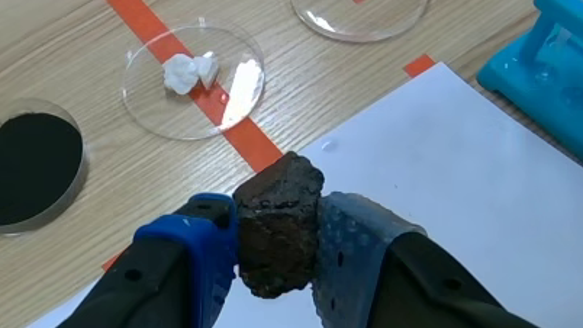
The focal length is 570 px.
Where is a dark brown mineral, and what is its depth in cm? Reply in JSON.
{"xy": [277, 222], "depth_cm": 13.7}
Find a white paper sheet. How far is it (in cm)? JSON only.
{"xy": [496, 205], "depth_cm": 30.5}
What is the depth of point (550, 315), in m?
0.279
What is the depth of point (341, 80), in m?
0.353
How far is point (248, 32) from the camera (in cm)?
37.8
